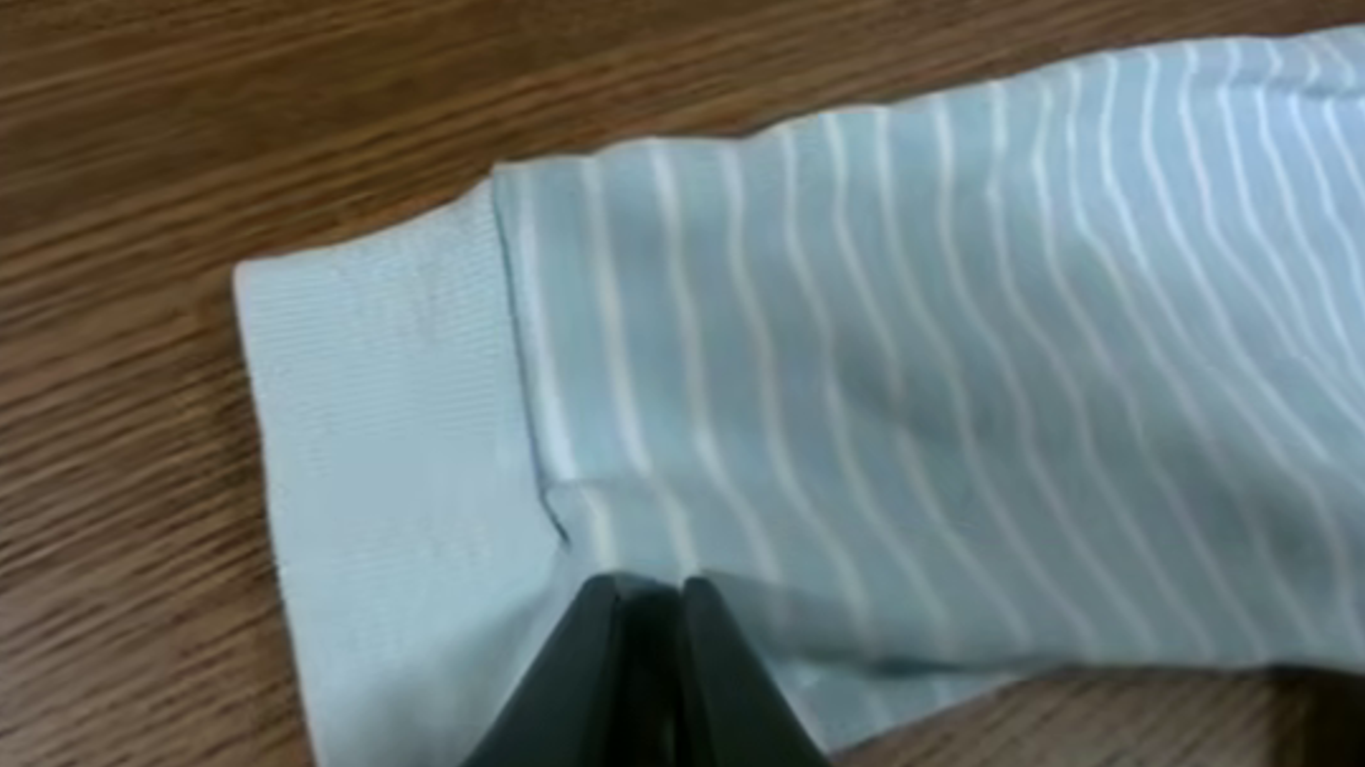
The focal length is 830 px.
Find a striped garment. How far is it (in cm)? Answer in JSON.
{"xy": [973, 363], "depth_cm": 12.6}
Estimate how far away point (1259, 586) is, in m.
0.127
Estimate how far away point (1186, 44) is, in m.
0.154
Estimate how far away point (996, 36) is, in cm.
15.1
